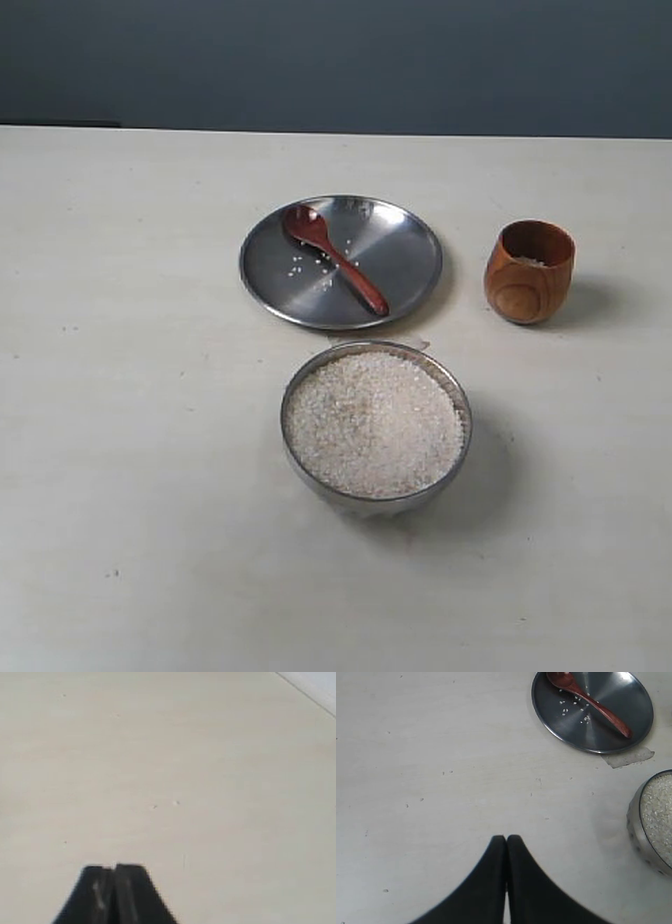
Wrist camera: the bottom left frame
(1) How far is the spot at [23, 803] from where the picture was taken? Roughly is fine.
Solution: About 430 millimeters
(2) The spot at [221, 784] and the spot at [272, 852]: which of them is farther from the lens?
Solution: The spot at [221, 784]
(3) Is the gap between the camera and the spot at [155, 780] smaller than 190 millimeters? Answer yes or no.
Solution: No
